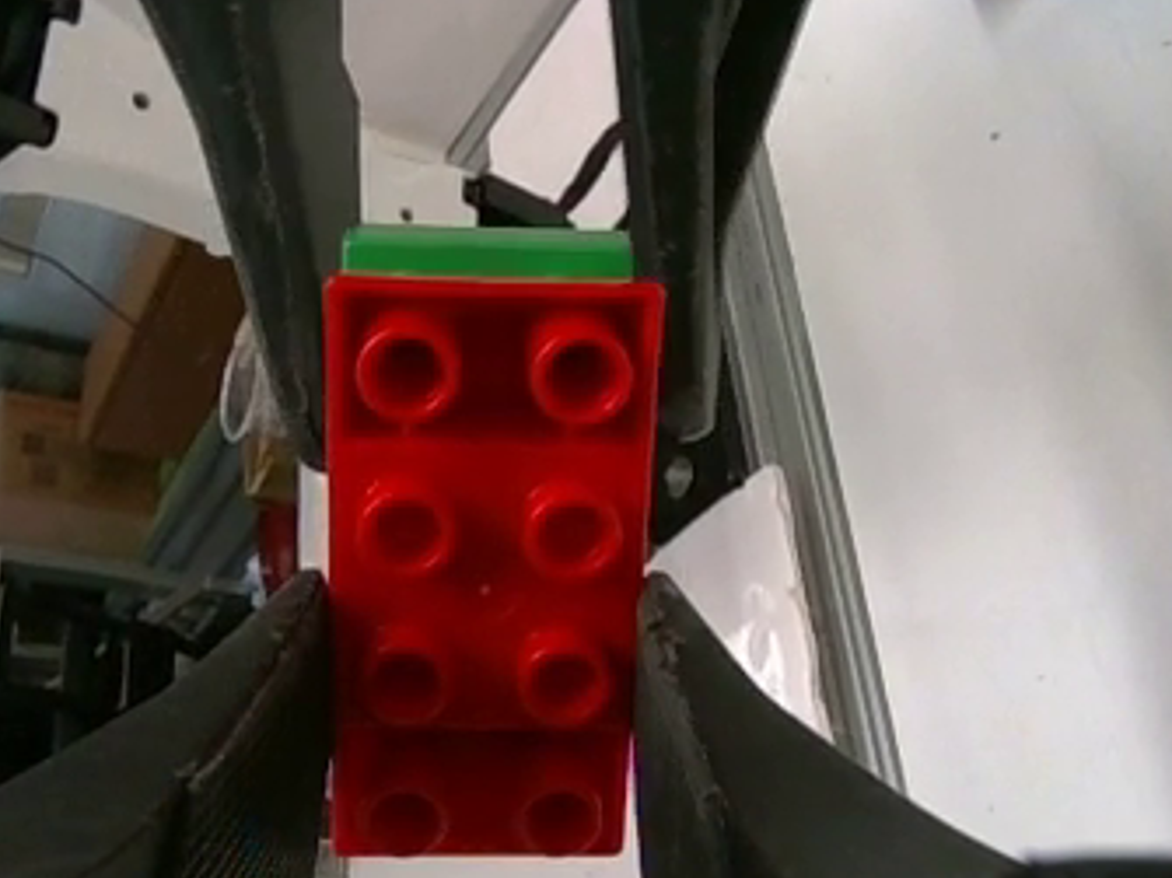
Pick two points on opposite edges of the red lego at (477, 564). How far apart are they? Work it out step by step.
True size ≈ 3.1 cm
Opposite edges: (330, 564), (641, 564)
Size in the image = 641 − 330 = 311 px
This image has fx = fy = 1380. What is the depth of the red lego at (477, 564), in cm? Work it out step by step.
Distance = focal length × true size / size in the image = 1380 × 3.1 / 311 = 13.8 cm
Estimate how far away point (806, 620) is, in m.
0.557
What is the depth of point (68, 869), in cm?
7.0
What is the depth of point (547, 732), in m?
0.142
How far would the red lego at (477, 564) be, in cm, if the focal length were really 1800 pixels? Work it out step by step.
Distance = focal length × true size / size in the image = 1800 × 3.1 / 311 = 17.9 cm
